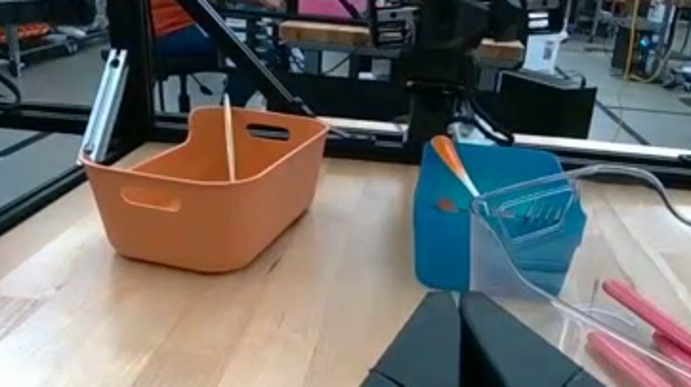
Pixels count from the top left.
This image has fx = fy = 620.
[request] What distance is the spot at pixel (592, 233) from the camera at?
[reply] 58.0 cm or so.
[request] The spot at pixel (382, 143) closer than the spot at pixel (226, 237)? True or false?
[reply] False
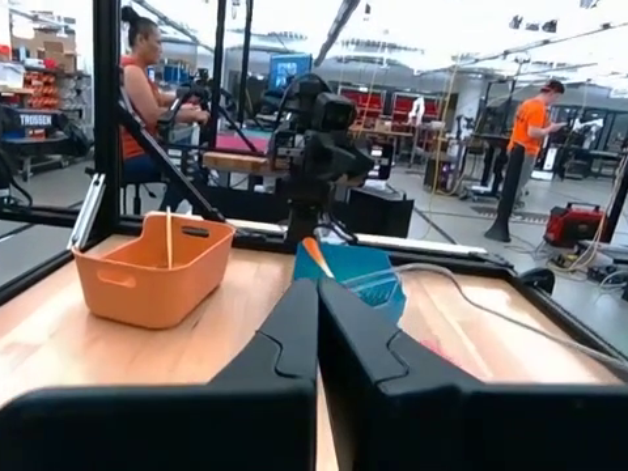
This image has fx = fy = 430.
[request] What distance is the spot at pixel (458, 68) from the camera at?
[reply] 480.6 cm or so.
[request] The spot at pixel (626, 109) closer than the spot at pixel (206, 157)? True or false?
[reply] False
